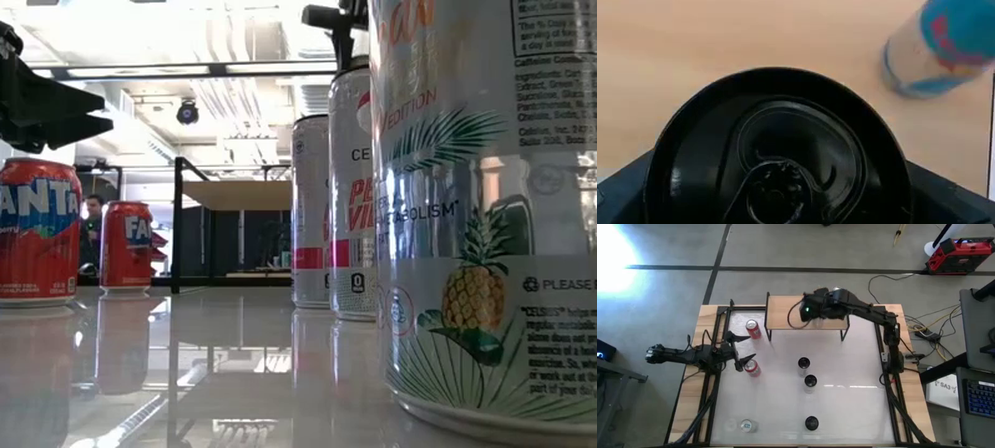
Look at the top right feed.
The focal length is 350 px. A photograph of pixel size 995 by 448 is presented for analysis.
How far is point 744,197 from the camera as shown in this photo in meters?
0.07

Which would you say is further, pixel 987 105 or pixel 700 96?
pixel 987 105

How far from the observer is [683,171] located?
3.01 inches

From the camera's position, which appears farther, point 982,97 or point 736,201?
point 982,97

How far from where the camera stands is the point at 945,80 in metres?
0.21

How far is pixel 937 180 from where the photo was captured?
8.4 centimetres

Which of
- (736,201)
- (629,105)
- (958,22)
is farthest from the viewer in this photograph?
(629,105)

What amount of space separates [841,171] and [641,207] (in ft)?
0.14

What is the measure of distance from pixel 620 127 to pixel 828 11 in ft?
0.59

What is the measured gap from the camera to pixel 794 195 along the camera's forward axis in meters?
0.07

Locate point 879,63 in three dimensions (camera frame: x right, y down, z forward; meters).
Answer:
(0.059, -0.035, 0.264)

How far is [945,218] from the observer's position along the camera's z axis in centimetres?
7.0

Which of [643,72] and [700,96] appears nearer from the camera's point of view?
[700,96]

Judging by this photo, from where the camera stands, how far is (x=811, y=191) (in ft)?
0.25

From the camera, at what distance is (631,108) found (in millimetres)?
241

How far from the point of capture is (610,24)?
9.89 inches

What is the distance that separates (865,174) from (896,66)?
170mm

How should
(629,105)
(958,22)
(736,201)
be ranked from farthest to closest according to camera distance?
1. (629,105)
2. (958,22)
3. (736,201)

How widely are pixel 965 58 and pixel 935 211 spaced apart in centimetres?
13.2

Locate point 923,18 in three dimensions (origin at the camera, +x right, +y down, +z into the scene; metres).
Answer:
(0.067, -0.050, 0.198)

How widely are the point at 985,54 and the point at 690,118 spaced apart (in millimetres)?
150

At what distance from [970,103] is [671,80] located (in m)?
0.22

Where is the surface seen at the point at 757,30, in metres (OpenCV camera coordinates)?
(-0.030, -0.063, 0.268)
